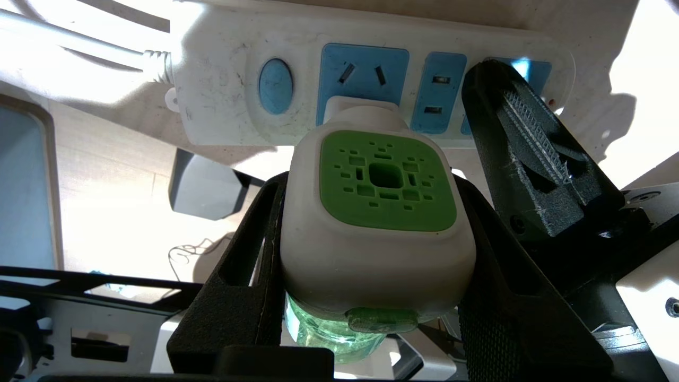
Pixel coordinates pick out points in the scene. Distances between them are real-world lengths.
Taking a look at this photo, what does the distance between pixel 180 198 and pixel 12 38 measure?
2.626 feet

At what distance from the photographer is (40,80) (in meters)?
0.18

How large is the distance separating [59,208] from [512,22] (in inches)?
60.28

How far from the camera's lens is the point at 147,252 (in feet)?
4.68

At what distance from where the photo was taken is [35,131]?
3.453 feet

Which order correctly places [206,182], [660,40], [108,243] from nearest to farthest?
1. [660,40]
2. [206,182]
3. [108,243]

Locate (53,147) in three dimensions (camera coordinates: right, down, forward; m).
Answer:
(-0.905, -0.147, 1.068)

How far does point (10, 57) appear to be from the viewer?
176mm

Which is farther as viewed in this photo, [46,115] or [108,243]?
[108,243]

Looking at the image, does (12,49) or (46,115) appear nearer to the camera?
(12,49)

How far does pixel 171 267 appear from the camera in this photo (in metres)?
1.50

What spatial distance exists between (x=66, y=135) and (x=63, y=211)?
0.36 metres

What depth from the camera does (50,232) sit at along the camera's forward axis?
1.28 meters

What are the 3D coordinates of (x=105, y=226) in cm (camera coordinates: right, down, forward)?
(-90.5, 12.4, 130.4)

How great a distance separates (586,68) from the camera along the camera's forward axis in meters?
0.22

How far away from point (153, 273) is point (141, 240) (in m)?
0.23

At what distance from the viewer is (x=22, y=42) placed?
17.0 cm

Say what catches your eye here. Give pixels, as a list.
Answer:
- white power strip [222, 95]
